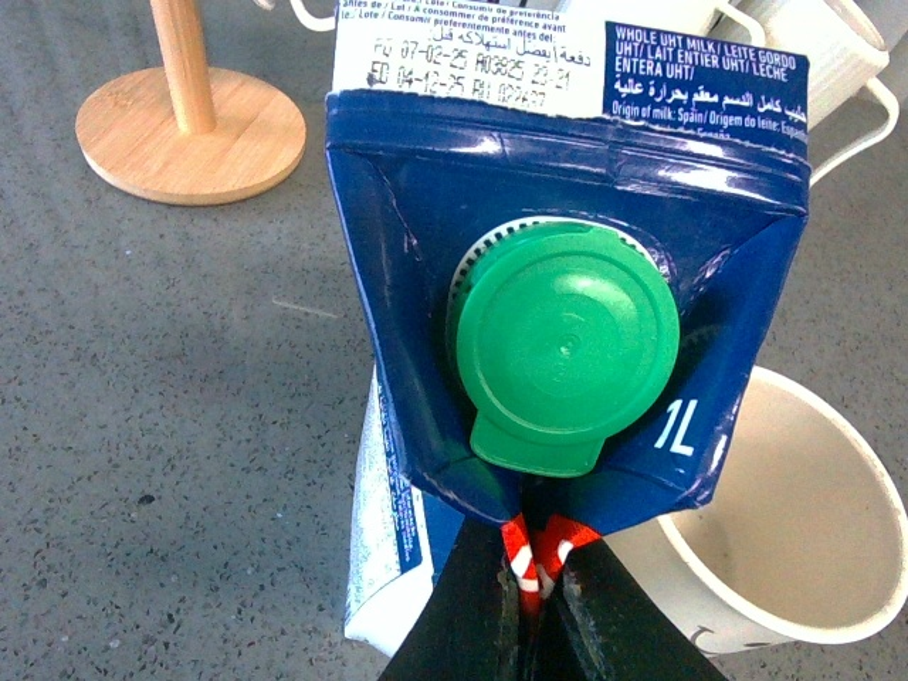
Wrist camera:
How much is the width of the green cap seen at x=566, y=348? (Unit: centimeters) about 3.1cm
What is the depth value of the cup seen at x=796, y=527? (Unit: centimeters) about 22.0cm
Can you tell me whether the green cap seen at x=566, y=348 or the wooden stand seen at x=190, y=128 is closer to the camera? the green cap
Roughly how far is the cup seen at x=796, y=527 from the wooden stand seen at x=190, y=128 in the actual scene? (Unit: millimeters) about 372mm
